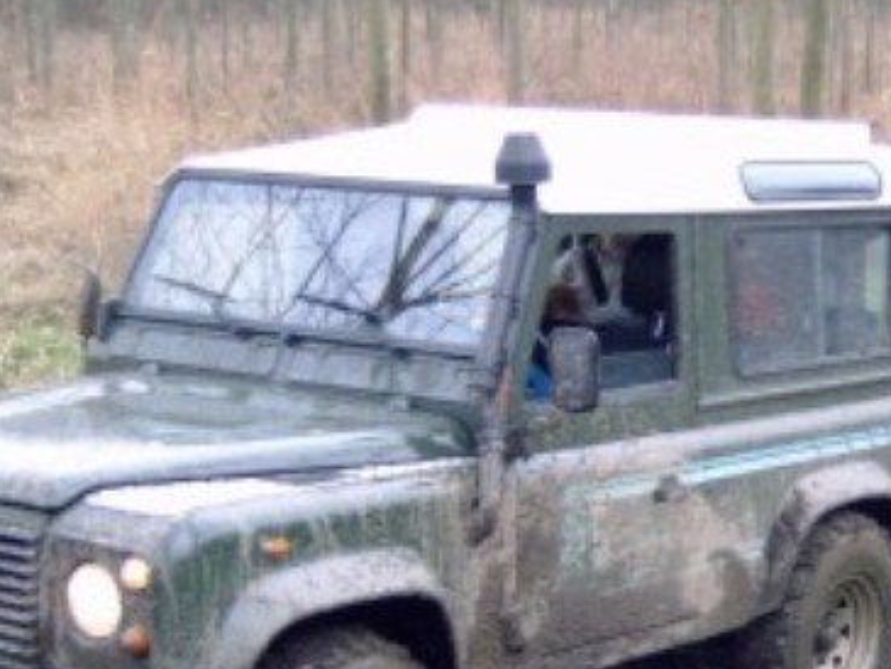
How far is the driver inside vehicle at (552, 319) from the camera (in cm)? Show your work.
Endpoints: (572, 283), (543, 398)
Physical span ≈ 37.7 cm
Span in pixels = sqrt((572 - 543)^2 + (398 - 283)^2) = 119 px
Focal length ≈ 2070 px
Depth = focal length * physical span / span in pixels = 2070 * 37.7 / 119 = 655.8 cm
